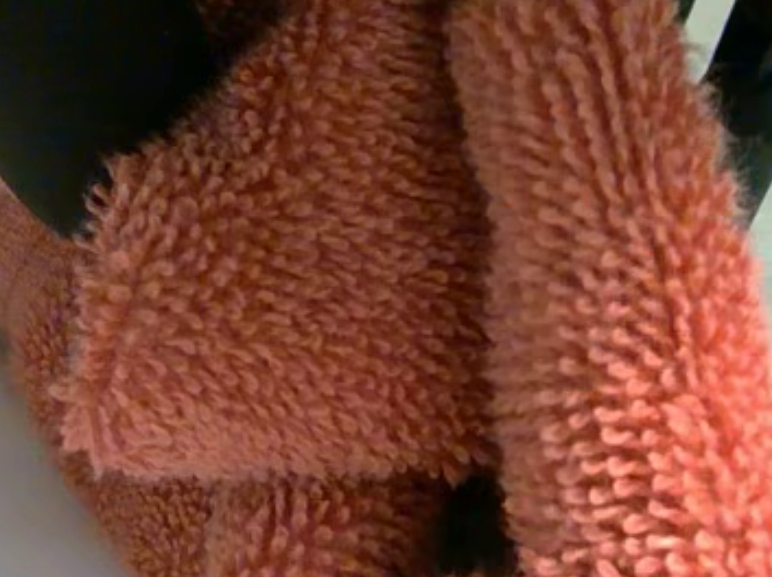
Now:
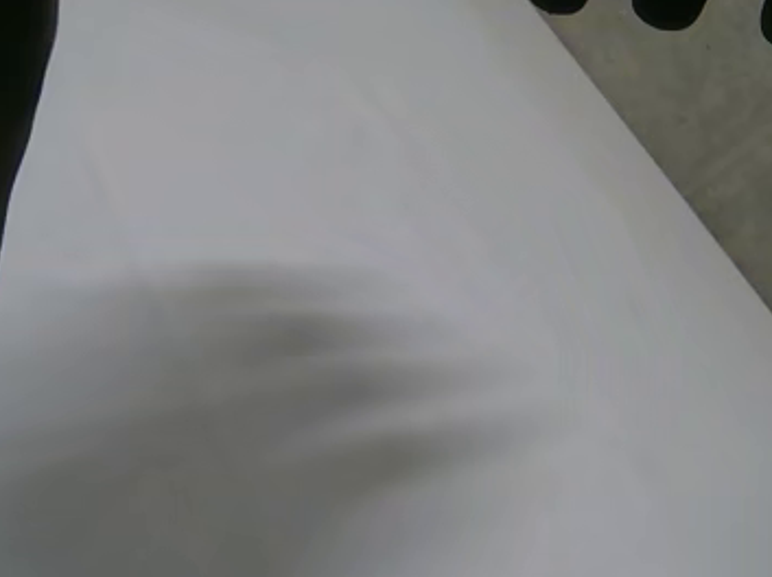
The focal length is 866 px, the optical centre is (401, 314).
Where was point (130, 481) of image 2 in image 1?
out of view
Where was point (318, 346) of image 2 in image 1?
out of view
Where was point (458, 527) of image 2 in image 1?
out of view
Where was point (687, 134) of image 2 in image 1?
out of view
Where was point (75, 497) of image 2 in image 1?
out of view
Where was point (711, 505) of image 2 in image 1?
out of view
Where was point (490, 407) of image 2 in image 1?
out of view
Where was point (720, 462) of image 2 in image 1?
out of view
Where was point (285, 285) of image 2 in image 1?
out of view
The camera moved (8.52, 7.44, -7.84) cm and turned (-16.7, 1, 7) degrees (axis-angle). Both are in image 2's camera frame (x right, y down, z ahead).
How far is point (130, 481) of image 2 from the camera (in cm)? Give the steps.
Match in image 1: out of view, so can't triangulate
Depth by eye ≈ 18.9 cm
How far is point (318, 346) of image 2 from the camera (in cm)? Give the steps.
Match in image 1: out of view, so can't triangulate
Depth by eye ≈ 25.9 cm
